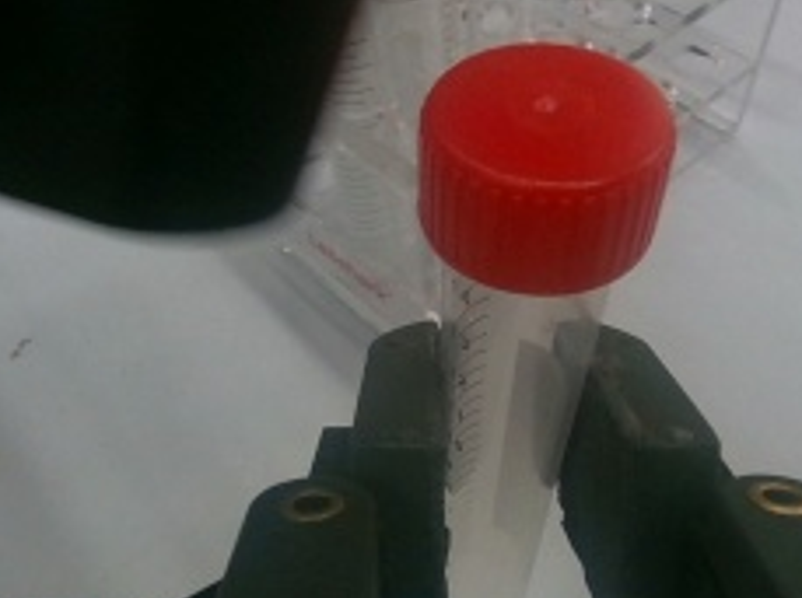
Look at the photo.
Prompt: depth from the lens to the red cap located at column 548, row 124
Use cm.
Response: 5.9 cm.

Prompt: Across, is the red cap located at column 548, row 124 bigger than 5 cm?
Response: No.

